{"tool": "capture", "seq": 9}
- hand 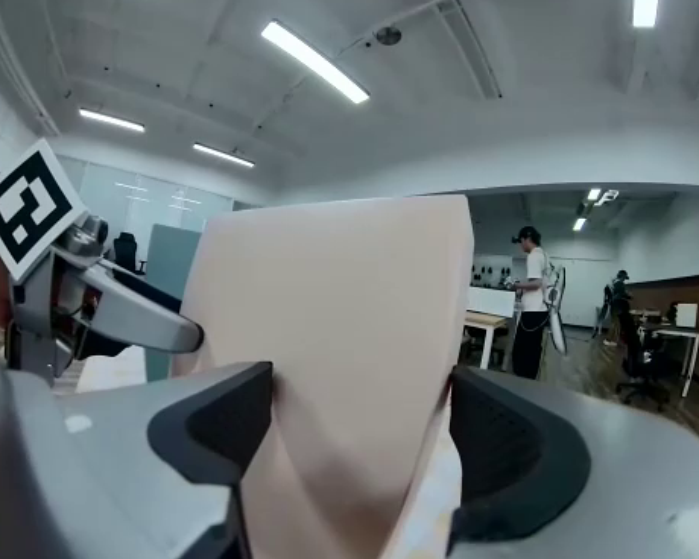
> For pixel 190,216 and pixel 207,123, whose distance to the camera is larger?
Pixel 190,216.
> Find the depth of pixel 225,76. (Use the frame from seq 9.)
About 2.44 m.
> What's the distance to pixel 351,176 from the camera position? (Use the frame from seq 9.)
About 3.57 m.
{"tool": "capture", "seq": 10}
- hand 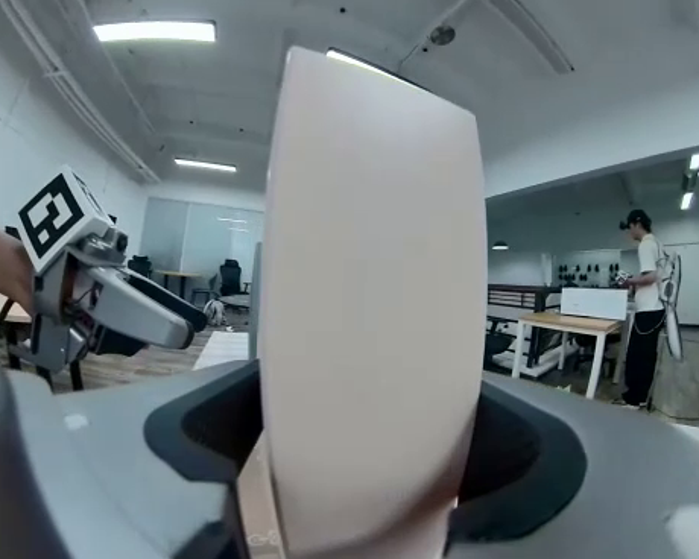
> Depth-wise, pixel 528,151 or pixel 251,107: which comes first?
Pixel 528,151.
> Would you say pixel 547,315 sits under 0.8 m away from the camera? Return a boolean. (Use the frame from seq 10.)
False
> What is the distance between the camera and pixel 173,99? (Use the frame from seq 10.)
About 2.63 m.
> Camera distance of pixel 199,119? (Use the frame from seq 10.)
About 3.23 m.
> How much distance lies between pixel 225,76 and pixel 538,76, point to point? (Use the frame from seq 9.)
About 4.17 m.
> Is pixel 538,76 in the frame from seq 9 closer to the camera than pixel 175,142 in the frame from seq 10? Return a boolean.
True
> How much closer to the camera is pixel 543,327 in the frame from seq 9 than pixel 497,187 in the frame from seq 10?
0.51 m.
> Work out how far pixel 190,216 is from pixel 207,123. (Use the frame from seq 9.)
About 1.97 m.
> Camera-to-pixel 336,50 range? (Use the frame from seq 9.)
About 1.92 m.
